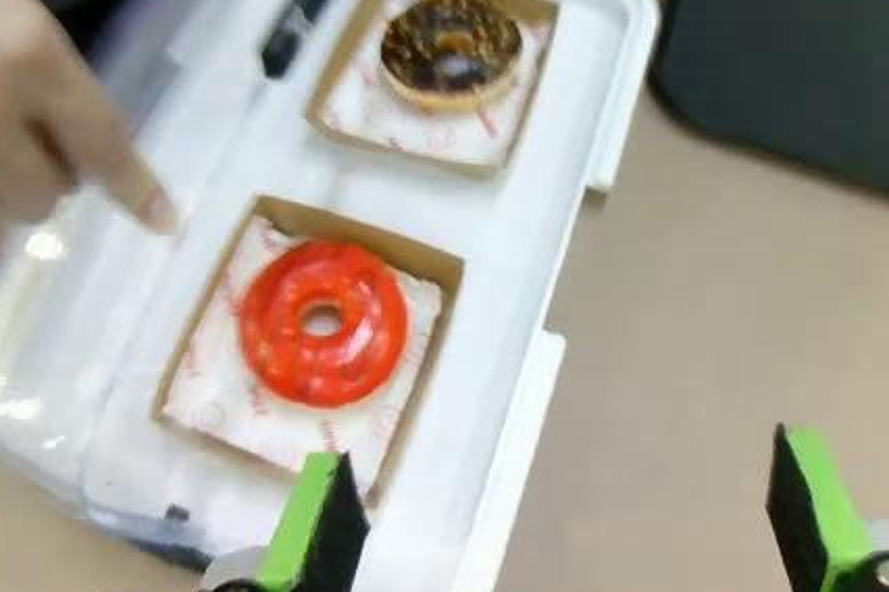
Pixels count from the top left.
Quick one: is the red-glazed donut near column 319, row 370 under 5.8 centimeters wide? nope
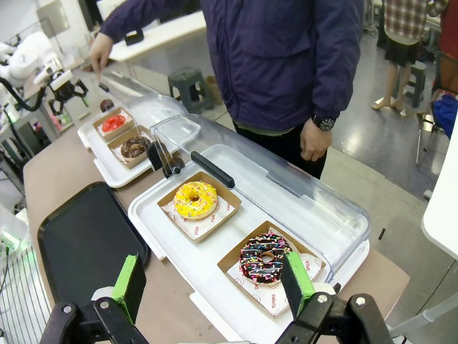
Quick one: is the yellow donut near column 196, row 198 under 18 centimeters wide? yep
